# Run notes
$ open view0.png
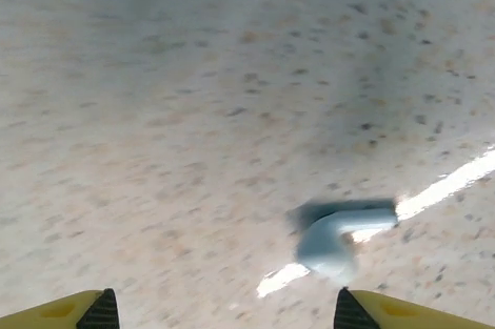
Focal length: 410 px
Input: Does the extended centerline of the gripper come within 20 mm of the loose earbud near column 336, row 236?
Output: no
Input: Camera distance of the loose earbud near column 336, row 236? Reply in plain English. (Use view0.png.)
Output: The loose earbud near column 336, row 236 sits 132 mm from the camera.
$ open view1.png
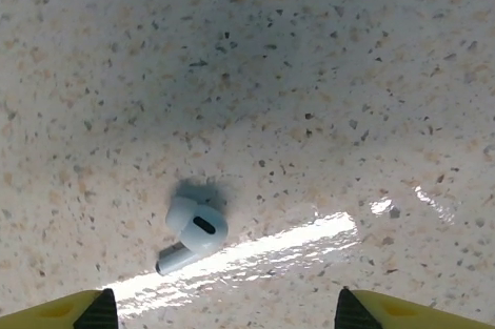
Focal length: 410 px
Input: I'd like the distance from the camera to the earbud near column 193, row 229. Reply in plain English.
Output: The depth of the earbud near column 193, row 229 is 136 mm.
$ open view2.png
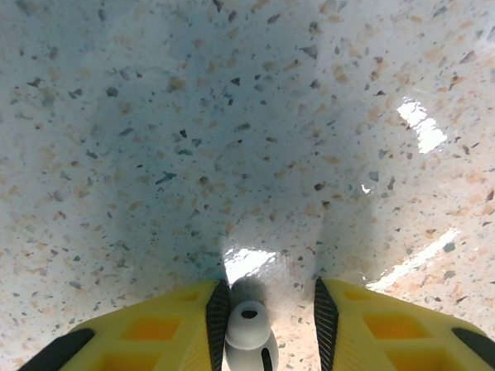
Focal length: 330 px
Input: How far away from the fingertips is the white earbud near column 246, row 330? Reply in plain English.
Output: From the fingertips, the distance to the white earbud near column 246, row 330 comes to 12 mm.
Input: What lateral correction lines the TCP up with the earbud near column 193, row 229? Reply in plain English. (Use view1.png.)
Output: To be in line with the earbud near column 193, row 229, the fingertips should slide 10 mm to the left.
